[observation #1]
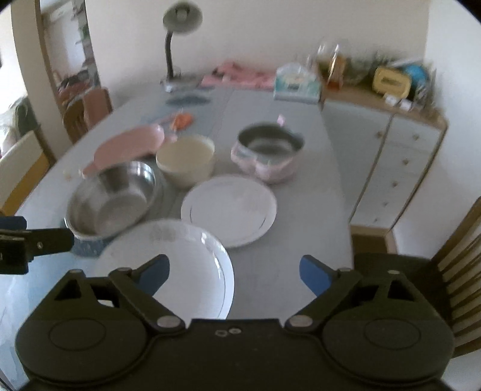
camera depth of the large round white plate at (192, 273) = 315 mm
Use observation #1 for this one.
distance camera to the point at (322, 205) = 391 mm
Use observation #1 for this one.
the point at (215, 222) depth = 378 mm
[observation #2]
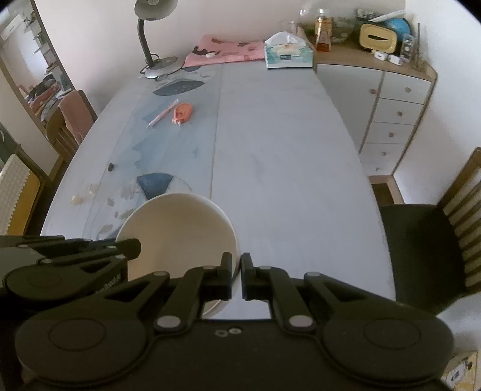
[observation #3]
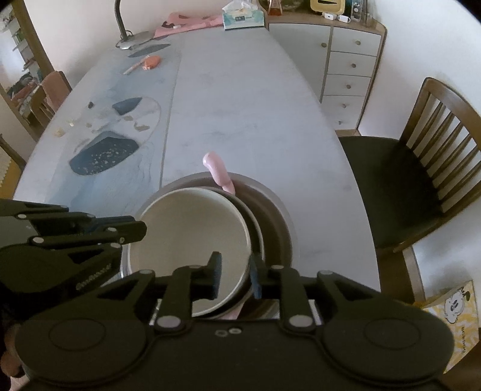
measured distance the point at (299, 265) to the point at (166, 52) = 792 mm
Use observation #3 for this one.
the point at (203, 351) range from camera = 46 mm
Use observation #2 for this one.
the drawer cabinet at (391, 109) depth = 766 mm
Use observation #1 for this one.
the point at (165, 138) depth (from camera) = 532 mm
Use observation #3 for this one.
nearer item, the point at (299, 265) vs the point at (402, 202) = the point at (299, 265)
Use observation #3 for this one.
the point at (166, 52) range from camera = 636 mm
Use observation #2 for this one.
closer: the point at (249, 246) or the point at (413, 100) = the point at (249, 246)
